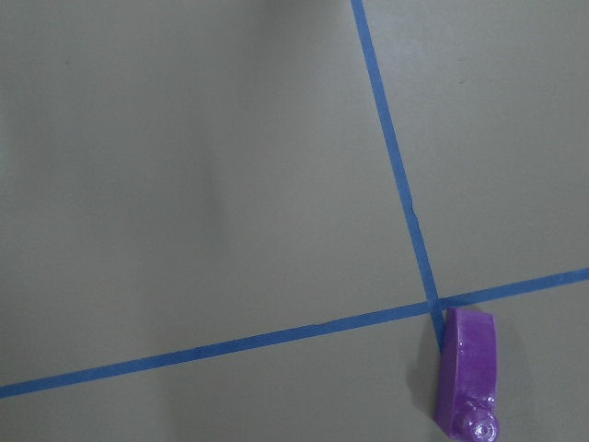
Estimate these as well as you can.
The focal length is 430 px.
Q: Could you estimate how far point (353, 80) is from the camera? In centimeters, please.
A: The estimated depth of point (353, 80) from the camera is 38.8 cm.
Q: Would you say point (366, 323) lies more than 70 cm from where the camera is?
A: No
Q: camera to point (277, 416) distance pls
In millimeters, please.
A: The distance between the lens and point (277, 416) is 357 mm.
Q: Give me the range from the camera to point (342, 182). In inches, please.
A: The distance from the camera to point (342, 182) is 14.8 in.
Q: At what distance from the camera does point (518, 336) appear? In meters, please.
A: Looking through the camera, point (518, 336) is about 0.356 m away.
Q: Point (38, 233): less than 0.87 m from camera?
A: Yes
